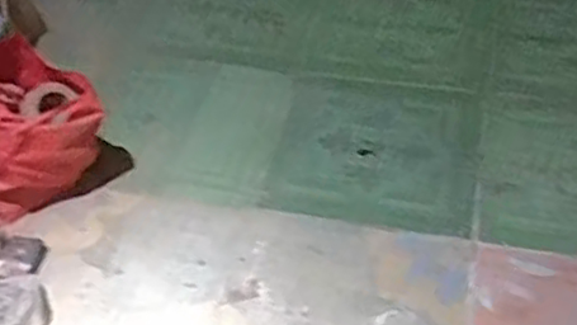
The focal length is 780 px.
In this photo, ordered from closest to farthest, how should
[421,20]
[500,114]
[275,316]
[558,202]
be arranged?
[275,316] → [558,202] → [500,114] → [421,20]

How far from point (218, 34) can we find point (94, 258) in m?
0.68

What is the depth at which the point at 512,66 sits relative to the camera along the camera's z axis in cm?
158.6

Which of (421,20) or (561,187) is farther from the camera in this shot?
(421,20)

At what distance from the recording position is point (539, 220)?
1.38m

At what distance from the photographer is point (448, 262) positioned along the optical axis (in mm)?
1294

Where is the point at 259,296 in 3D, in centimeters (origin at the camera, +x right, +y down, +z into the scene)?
(-4.8, 21.8, 126.6)

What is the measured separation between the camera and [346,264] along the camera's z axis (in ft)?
4.27

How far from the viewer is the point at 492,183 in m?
1.41

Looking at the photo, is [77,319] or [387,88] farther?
[387,88]

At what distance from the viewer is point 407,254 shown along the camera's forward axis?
4.283 feet

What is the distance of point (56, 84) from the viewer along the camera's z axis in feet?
4.30

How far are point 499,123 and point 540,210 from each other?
0.20 meters

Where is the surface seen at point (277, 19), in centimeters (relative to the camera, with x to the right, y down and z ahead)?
(-2.6, -32.2, 175.8)

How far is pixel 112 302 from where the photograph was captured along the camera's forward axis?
1.28 metres

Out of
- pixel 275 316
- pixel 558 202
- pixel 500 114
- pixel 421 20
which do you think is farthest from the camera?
pixel 421 20

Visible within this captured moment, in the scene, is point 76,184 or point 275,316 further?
point 76,184

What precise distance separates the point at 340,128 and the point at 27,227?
23.70 inches

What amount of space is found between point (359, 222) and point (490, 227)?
0.751ft

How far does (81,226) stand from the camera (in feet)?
4.50

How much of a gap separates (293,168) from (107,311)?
17.09 inches

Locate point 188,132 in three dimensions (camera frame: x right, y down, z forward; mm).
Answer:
(-193, -57, 1496)

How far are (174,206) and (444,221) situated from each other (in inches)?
19.30
